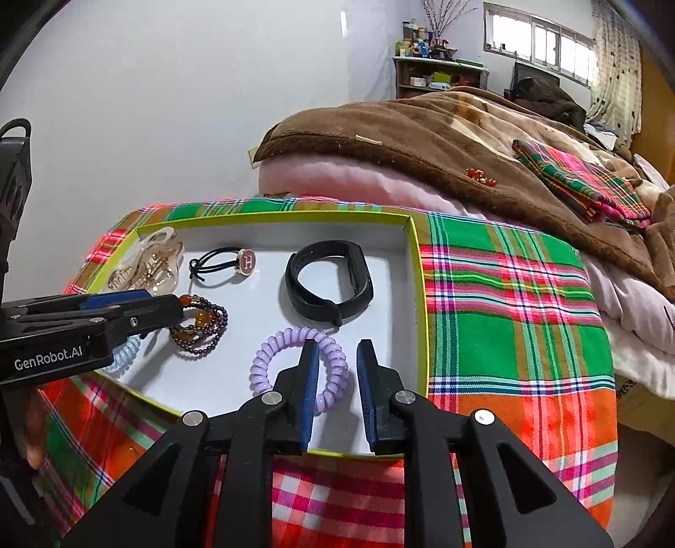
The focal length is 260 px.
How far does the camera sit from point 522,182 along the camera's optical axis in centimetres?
33.1

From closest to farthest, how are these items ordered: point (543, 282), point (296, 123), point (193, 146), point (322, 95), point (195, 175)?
point (543, 282)
point (296, 123)
point (193, 146)
point (195, 175)
point (322, 95)

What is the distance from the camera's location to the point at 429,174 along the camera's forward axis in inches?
11.91

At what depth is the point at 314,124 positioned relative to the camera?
369 mm

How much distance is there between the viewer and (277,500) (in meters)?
0.092

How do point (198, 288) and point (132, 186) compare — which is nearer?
point (198, 288)

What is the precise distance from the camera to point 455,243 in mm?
193

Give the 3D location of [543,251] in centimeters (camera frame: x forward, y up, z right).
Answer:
(18.1, 2.9, 19.1)

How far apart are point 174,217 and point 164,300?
0.195 metres

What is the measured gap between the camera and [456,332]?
0.143m

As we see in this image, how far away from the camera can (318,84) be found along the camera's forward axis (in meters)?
1.083

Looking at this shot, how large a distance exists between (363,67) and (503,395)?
1.866 metres

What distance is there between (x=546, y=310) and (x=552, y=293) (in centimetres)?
2.1

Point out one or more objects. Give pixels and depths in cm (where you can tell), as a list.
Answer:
- plaid cloth (506, 316): 14.6 cm
- black wristband (331, 283): 17.7 cm
- purple coil tie (295, 362)
- round charm (228, 264): 18.7 cm

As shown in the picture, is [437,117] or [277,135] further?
[437,117]

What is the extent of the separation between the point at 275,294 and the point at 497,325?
151 millimetres

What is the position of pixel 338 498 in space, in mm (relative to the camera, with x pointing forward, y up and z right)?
(92, -103, 2)

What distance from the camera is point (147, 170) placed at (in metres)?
0.654
